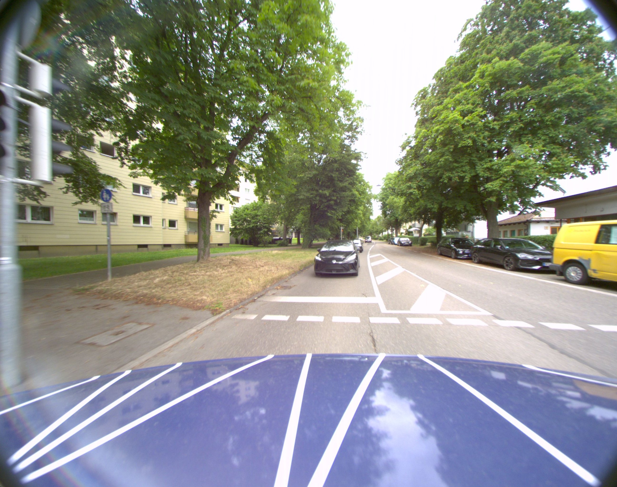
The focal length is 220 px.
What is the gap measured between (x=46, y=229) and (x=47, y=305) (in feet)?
45.3

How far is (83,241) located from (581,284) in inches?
1021

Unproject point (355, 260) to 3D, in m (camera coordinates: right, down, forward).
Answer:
(1.90, 0.61, 9.09)

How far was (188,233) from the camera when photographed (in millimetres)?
24309

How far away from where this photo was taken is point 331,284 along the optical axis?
804 centimetres

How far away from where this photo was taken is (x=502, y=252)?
10062mm

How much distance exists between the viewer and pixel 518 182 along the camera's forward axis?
44.6ft

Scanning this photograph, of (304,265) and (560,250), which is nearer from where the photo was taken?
(560,250)

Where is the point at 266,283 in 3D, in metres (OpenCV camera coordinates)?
(-1.45, 1.28, 7.33)

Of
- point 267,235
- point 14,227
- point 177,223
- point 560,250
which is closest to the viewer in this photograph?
point 560,250

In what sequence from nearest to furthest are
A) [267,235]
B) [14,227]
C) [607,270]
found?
[607,270], [14,227], [267,235]

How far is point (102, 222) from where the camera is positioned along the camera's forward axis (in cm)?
1636

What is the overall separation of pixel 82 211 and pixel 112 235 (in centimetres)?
229

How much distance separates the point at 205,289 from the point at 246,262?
18.5ft

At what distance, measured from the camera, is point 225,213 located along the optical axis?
2879 centimetres

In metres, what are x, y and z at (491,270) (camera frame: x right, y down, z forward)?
(8.44, 1.16, 10.05)

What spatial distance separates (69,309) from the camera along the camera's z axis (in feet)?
16.2

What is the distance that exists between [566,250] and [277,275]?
9795 mm

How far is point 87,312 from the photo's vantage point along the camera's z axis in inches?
191

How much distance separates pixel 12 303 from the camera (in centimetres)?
539

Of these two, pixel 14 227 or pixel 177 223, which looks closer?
pixel 14 227

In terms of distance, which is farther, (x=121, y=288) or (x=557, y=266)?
(x=557, y=266)

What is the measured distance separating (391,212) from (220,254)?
41942mm
